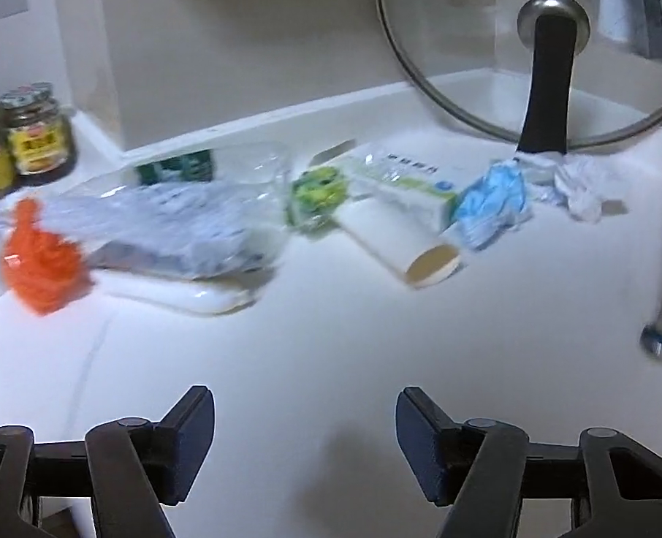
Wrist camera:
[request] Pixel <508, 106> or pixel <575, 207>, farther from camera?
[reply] Pixel <508, 106>.
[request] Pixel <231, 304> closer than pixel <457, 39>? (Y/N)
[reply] Y.
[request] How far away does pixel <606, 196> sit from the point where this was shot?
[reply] Approximately 0.41 metres.
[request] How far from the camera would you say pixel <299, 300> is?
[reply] Approximately 0.35 metres.
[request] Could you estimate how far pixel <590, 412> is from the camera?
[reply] Approximately 0.26 metres.
